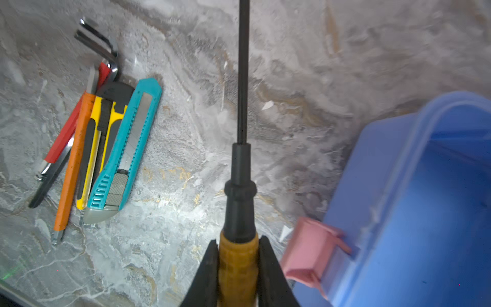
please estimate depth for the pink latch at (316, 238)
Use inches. 5.2 inches
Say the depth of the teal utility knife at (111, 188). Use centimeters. 18.5 centimeters
